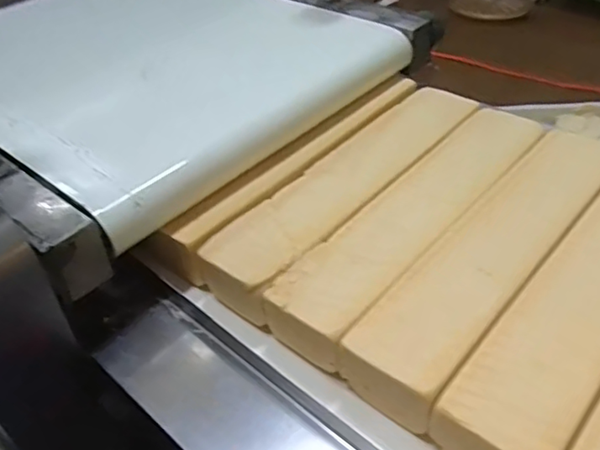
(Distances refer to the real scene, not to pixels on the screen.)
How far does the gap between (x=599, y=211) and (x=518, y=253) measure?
9.7 cm

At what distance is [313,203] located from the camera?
1.788 feet

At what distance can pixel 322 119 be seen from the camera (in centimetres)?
63.8

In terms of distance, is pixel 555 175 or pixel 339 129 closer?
pixel 555 175

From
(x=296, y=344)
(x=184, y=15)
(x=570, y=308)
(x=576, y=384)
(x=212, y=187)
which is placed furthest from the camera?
(x=184, y=15)

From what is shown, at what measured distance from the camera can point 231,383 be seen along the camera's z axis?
0.455 meters

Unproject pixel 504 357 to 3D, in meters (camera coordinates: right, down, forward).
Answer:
(0.140, 0.091, 0.403)

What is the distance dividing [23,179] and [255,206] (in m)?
0.204

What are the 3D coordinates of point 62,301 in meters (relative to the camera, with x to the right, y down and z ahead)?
(-0.192, 0.062, 0.476)

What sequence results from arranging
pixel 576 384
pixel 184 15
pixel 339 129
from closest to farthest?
pixel 576 384
pixel 339 129
pixel 184 15

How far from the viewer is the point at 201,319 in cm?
51.3

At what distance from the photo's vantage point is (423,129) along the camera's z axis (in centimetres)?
62.7

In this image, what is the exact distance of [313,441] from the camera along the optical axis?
1.385 feet

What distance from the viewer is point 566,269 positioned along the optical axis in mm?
462

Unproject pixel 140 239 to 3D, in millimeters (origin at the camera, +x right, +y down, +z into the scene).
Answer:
(-137, 13, 507)

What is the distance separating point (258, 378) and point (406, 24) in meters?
0.469

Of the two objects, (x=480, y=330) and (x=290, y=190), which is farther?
(x=290, y=190)

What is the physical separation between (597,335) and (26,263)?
0.412 metres

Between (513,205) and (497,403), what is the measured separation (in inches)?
8.15

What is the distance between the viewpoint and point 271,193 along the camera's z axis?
22.14 inches

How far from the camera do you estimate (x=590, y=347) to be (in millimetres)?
405

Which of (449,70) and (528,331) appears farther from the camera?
(449,70)

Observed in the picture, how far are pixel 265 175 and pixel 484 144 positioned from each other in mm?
227
